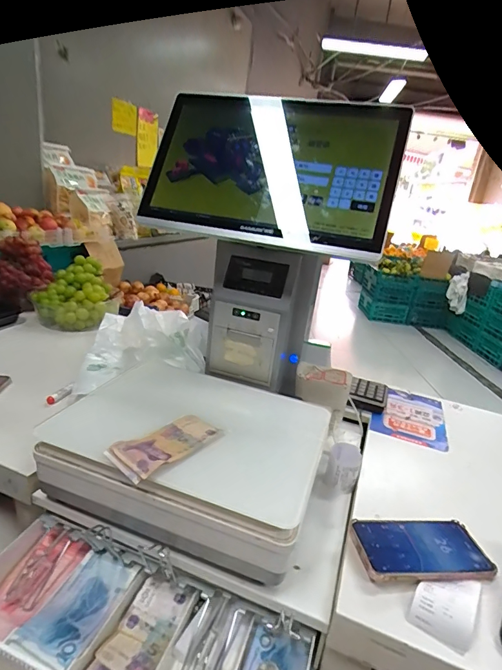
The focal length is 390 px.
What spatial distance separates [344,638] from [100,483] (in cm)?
30.9

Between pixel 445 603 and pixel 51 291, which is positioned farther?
pixel 51 291

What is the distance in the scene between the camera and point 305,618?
0.41 m

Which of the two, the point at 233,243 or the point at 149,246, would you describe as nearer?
the point at 233,243

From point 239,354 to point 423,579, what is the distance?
38.4 centimetres

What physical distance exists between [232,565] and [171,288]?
245.6cm

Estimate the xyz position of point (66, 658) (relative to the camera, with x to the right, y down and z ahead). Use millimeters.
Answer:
(-182, 320, 389)

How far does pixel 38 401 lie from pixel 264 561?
487mm

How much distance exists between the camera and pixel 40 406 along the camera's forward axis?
0.68 m

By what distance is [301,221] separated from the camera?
7.039 ft

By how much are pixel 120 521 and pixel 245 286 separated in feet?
1.24

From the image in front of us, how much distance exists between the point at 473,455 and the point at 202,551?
49.6cm

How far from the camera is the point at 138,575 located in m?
0.48

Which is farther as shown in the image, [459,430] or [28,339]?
[28,339]

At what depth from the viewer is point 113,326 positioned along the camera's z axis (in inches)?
37.57

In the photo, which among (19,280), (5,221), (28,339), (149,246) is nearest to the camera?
(28,339)

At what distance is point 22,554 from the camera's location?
1.615 feet

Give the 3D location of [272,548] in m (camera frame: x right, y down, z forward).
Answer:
(0.022, 0.219, 0.402)

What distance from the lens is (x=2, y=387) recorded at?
0.72 metres

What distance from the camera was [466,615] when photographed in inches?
15.31

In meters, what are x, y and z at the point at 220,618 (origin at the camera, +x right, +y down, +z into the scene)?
(-0.035, 0.320, 0.444)

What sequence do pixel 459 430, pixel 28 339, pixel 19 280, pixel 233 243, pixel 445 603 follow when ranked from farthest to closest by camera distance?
pixel 19 280
pixel 28 339
pixel 459 430
pixel 233 243
pixel 445 603

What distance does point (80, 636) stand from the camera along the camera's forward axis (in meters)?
0.41
